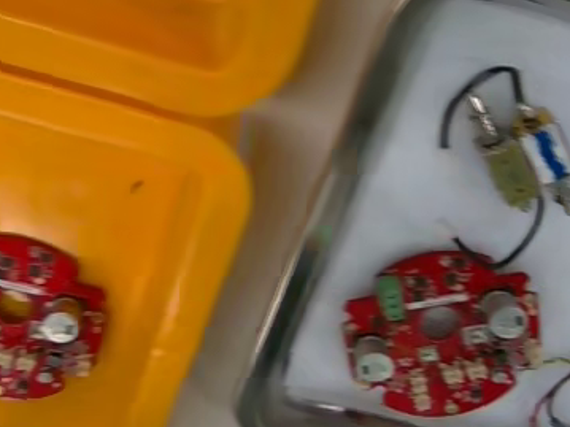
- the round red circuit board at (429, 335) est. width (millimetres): 91
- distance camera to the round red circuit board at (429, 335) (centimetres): 30
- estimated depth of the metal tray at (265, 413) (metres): 0.31
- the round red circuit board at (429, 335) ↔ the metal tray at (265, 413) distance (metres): 0.09
